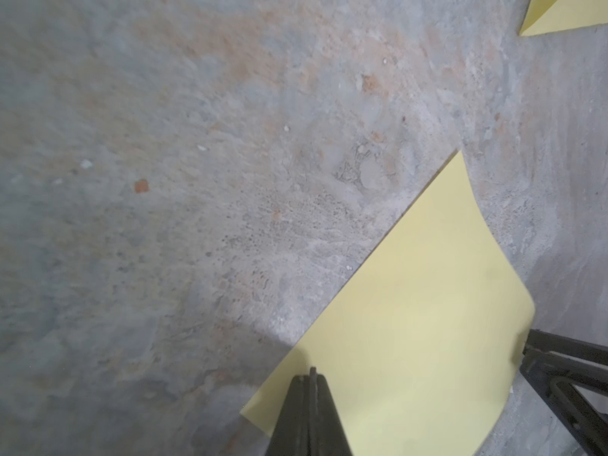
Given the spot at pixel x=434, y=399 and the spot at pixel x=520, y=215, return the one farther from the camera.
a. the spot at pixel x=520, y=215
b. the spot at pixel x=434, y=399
a
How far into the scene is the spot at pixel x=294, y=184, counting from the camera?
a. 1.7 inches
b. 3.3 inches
b
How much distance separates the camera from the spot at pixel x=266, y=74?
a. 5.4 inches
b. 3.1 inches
b
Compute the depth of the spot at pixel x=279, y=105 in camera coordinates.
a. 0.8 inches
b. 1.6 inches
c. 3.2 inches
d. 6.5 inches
c
